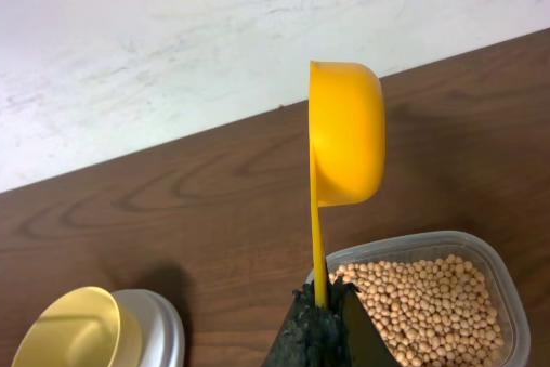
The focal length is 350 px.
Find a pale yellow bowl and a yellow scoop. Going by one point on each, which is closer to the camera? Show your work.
Pale yellow bowl: at (78, 351), depth: about 36.0 cm
Yellow scoop: at (338, 157), depth: about 11.9 cm
Compare the depths: 11.9 < 36.0
Answer: yellow scoop
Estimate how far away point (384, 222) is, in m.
0.388
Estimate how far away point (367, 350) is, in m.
0.063
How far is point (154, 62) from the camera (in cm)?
46.5
